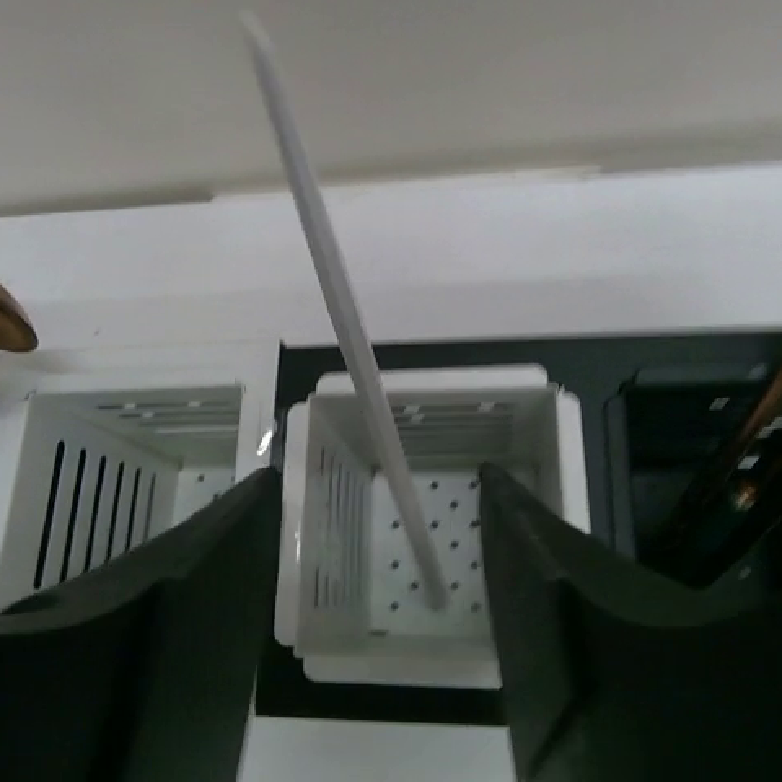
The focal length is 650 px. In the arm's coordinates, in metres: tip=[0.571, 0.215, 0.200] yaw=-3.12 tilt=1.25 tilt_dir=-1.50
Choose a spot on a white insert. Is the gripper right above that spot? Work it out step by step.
White insert: pixel (422, 654)
Spot straight below the gripper: (439, 556)
Offset right in the image ≈ 0.004 m
Offset up in the image ≈ -0.038 m
Image right, in the arm's axes = (cos(yaw), sin(yaw)) = (cos(-3.12), sin(-3.12)) = (-1.000, -0.022)
Image up, in the arm's axes = (-sin(yaw), cos(yaw)) = (0.022, -1.000)
Move = offset right * image right + offset up * image up = 0.004 * (-1.000, -0.022) + (-0.038) * (0.022, -1.000) = (-0.005, 0.038) m
New position = tip + move = (0.571, 0.215) + (-0.005, 0.038) = (0.566, 0.253) m
Length of the move = sqrt((-0.005)^2 + 0.038^2) = 0.038 m
Lined up (within 0.02 m)? 0.038 >= 0.02, so no
